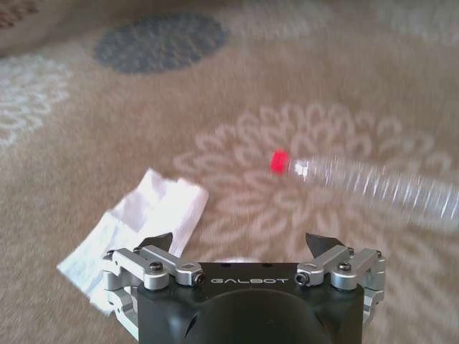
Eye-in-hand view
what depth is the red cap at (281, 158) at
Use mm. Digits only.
382
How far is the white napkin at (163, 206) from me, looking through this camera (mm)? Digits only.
382
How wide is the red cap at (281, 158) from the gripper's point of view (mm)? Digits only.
24
